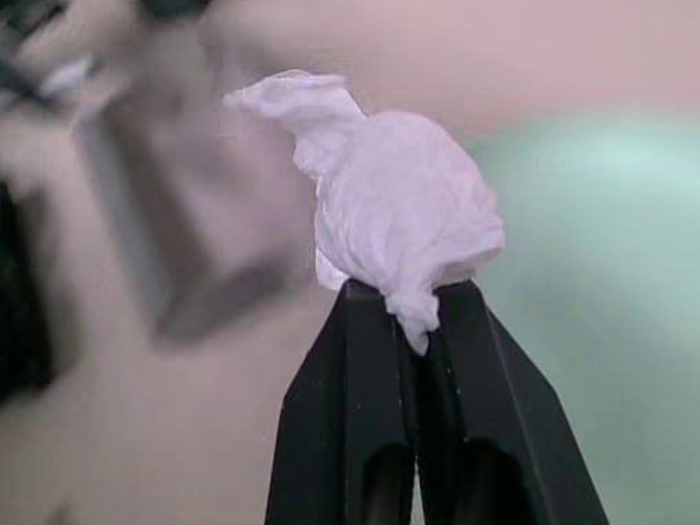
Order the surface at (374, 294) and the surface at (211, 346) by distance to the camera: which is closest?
The surface at (374, 294)
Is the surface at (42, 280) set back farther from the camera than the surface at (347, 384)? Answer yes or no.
Yes
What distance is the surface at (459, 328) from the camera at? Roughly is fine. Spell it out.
Sixty-nine millimetres
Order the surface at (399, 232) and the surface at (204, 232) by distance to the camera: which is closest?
The surface at (399, 232)
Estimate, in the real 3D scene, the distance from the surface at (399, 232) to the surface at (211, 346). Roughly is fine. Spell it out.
One hundred seventy-six millimetres
